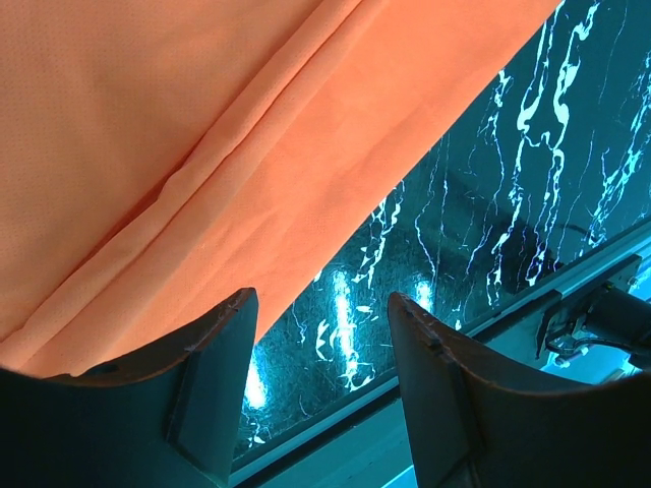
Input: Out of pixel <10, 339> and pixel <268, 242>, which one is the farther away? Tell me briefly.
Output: I think pixel <268, 242>.
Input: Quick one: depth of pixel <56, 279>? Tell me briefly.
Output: I'd say 6.2 in.
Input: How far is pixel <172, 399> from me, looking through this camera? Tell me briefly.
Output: Around 2.7 in.
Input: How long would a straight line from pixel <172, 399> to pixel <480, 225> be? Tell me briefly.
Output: Best guess: 11.0 in.
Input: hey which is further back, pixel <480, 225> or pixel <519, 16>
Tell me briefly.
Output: Pixel <480, 225> is farther.
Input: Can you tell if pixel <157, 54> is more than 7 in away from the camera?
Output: no
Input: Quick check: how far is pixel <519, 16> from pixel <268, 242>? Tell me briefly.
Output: It's about 7.6 in.
